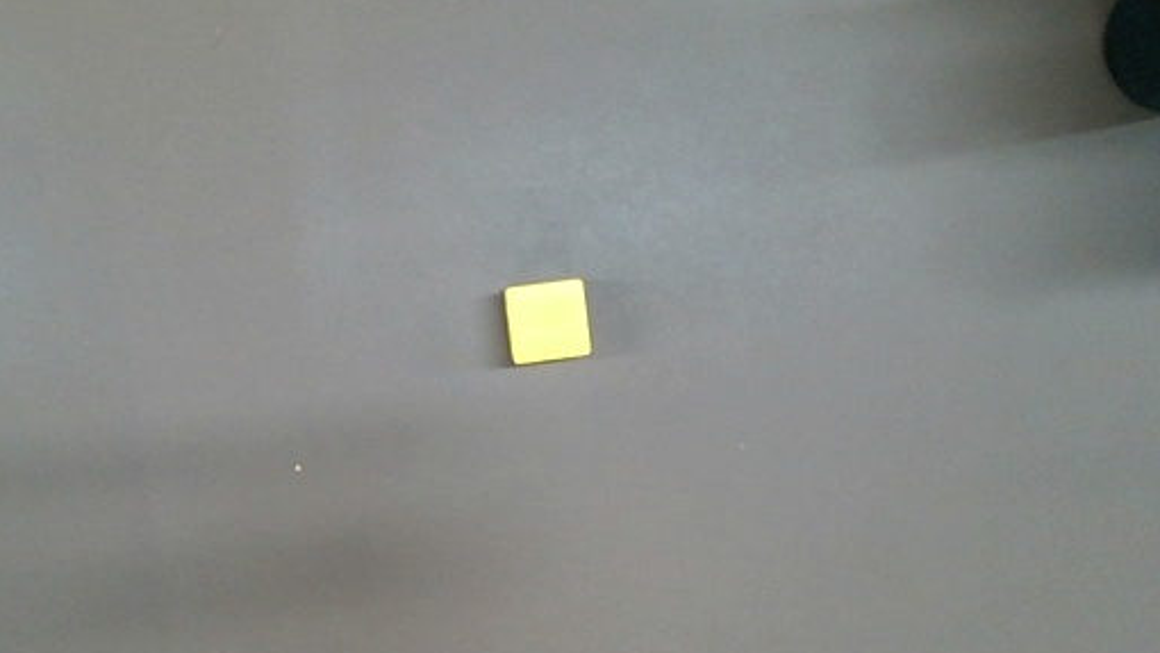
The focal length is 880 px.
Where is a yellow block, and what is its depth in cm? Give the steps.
Location: (547, 324)
Opposite edges: (504, 327), (590, 317)
Span in the image = sqrt((590 - 504)^2 + (327 - 317)^2) = 87 px
True span ≈ 5.6 cm
Distance from the camera = focal length * true span / span in the image = 880 * 5.6 / 87 = 56.6 cm
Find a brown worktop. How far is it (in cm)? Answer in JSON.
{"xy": [180, 210], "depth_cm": 59.8}
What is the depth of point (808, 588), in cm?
62.7
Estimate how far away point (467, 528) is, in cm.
62.7
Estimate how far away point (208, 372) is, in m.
0.614
